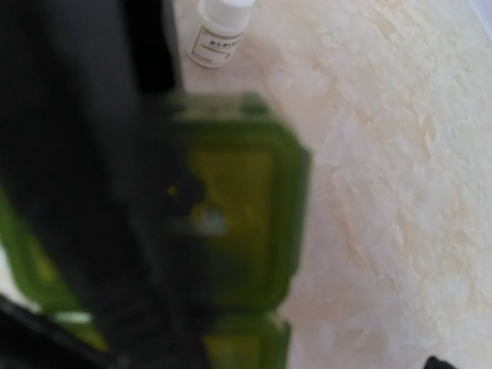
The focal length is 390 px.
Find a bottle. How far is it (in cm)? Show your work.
Location: (221, 21)
Opposite edges: (193, 20), (240, 36)
Size in pixels = √((240 − 193)² + (36 − 20)²) = 50 px
Real size ≈ 3.1 cm
Distance from the camera = focal length × real size / size in pixels = 390 × 3.1 / 50 = 24.2 cm
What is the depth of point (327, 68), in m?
0.300
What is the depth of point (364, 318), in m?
0.235
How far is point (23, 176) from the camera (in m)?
0.025
